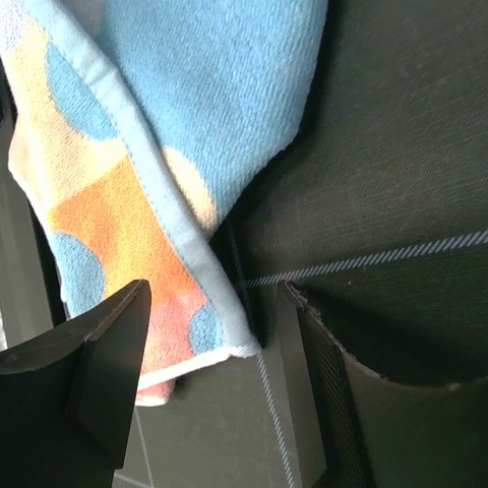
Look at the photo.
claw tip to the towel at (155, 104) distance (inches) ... 2.9
